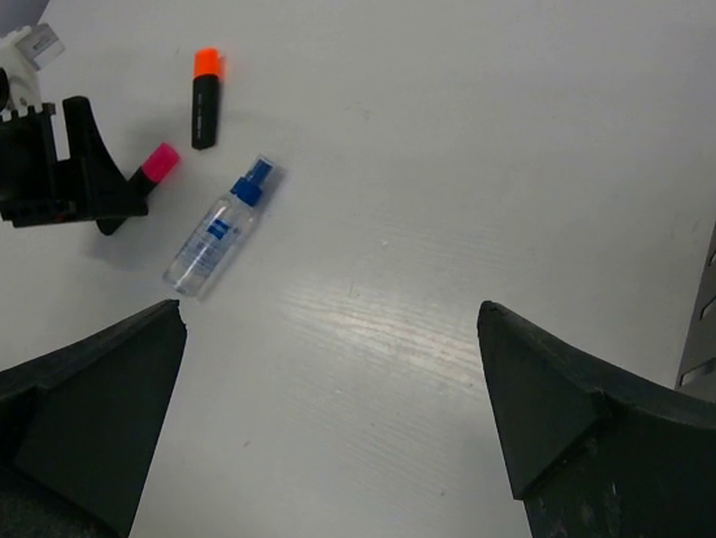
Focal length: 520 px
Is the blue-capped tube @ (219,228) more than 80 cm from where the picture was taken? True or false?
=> false
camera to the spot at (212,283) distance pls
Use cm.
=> The depth is 42.7 cm.
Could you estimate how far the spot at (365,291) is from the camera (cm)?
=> I'd say 37.0 cm.
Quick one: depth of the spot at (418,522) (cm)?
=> Somewhere near 31.4 cm.
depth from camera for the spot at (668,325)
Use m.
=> The spot at (668,325) sits about 0.290 m away.
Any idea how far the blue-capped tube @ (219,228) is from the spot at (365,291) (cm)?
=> They're about 13.8 cm apart.
